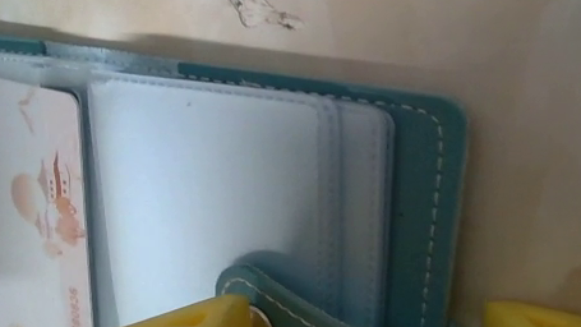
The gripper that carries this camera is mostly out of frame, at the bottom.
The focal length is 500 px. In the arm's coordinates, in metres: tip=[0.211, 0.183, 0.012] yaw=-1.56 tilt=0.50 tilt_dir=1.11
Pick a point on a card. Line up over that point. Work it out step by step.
Card: pixel (22, 250)
Going straight down, the gripper lands at: (367, 319)
Error right in the picture ~ -0.094 m
Error up in the picture ~ -0.004 m
Picture right, in the arm's axes = (cos(yaw), sin(yaw)) = (cos(-1.56), sin(-1.56)) = (0.011, -1.000)
Picture up, in the arm's axes = (-sin(yaw), cos(yaw)) = (1.000, 0.011)
Move = error right * picture right + error up * picture up = -0.094 * (0.011, -1.000) + (-0.004) * (1.000, 0.011) = (-0.005, 0.094) m
Goal = tip + move = (0.211, 0.183) + (-0.005, 0.094) = (0.206, 0.277) m
Length of the move = sqrt((-0.005)**2 + 0.094**2) = 0.094 m
Lined up before moving (within 0.02 m)? 0.094 >= 0.02, so no
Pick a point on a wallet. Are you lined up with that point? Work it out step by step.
Wallet: pixel (138, 187)
Going straight down, the gripper lands at: (367, 319)
Error right in the picture ~ -0.051 m
Error up in the picture ~ 0.020 m
Picture right, in the arm's axes = (cos(yaw), sin(yaw)) = (cos(-1.56), sin(-1.56)) = (0.011, -1.000)
Picture up, in the arm's axes = (-sin(yaw), cos(yaw)) = (1.000, 0.011)
Move = error right * picture right + error up * picture up = -0.051 * (0.011, -1.000) + 0.020 * (1.000, 0.011) = (0.019, 0.051) m
Goal = tip + move = (0.211, 0.183) + (0.019, 0.051) = (0.230, 0.234) m
Length of the move = sqrt(0.019**2 + 0.051**2) = 0.054 m
Lined up (within 0.02 m)? 0.054 >= 0.02, so no
